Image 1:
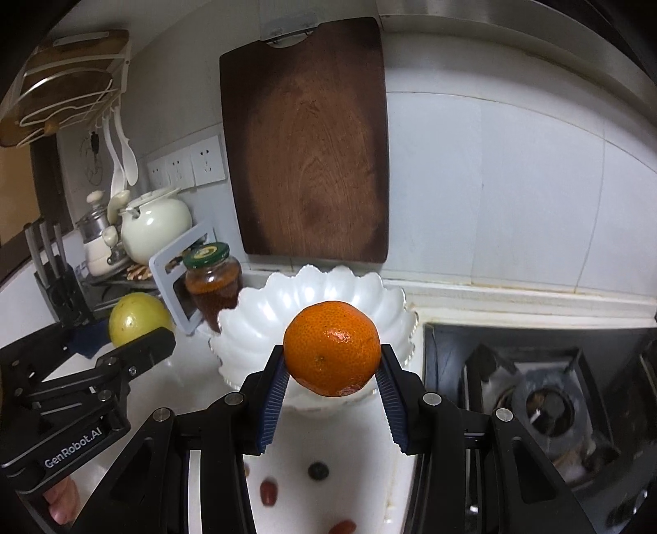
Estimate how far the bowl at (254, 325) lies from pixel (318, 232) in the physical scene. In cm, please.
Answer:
About 18.1cm.
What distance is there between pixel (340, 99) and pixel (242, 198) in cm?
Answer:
About 23.1cm.
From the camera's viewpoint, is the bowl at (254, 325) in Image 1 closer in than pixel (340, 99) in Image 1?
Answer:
No.
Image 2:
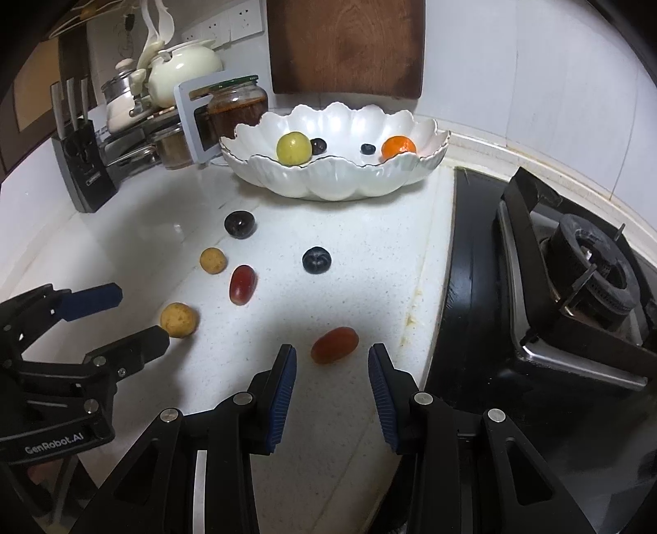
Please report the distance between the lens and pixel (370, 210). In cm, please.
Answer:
About 24.7cm.
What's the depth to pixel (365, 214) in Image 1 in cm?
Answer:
About 35.9cm.
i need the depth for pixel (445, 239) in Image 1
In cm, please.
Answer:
About 37.6cm.
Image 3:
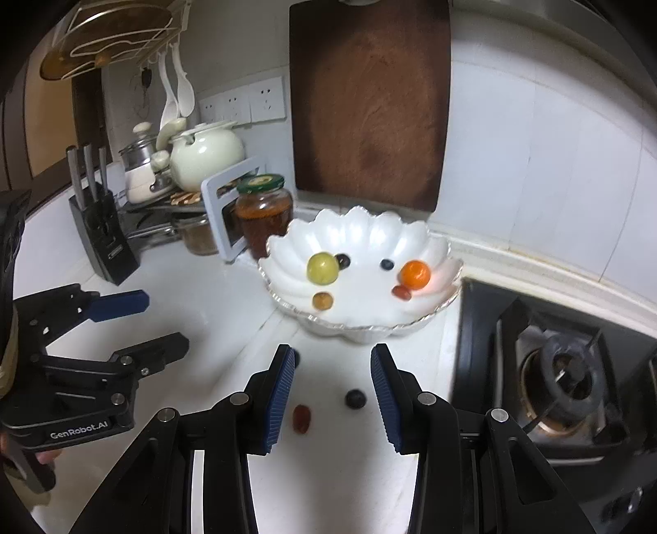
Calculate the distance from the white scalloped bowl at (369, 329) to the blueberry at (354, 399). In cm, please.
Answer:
About 7.6cm.
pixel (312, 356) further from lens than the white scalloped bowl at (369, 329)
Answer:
Yes.
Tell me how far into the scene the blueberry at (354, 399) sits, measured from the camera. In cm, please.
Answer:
About 23.9cm.
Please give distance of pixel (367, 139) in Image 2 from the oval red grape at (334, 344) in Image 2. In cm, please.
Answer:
About 34.4cm.
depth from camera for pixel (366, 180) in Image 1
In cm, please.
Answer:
About 33.2cm.
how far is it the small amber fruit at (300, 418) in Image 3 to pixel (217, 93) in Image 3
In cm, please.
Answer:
About 63.3cm.
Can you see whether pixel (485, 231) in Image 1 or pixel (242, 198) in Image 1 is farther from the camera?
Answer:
Pixel (242, 198) in Image 1.
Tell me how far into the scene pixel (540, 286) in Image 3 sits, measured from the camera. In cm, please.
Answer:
About 36.4cm.
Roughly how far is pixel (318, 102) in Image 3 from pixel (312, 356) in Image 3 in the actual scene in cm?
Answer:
About 39.0cm.
